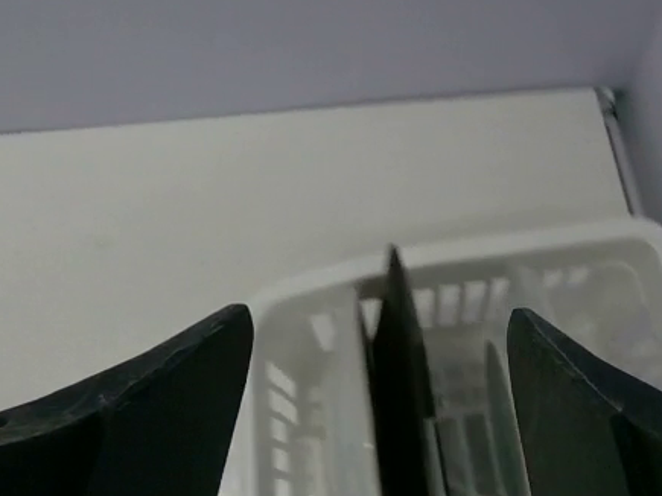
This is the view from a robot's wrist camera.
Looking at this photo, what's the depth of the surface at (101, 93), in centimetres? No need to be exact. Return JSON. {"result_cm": 64}
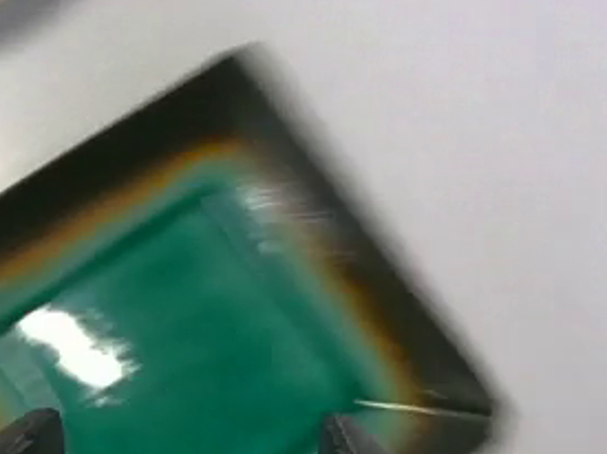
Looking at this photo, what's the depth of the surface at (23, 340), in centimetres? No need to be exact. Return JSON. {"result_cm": 35}
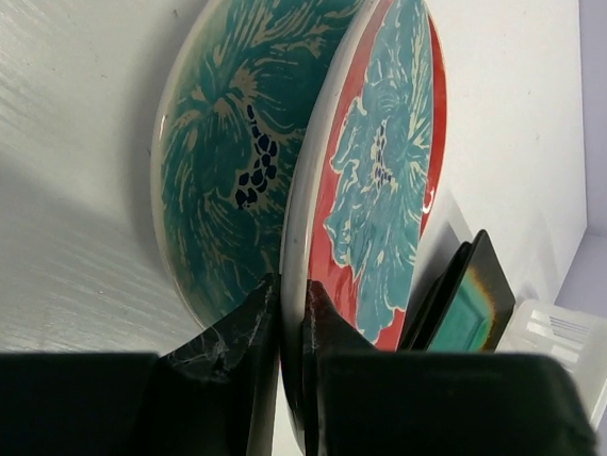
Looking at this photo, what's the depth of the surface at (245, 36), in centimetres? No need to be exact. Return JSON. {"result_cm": 17}
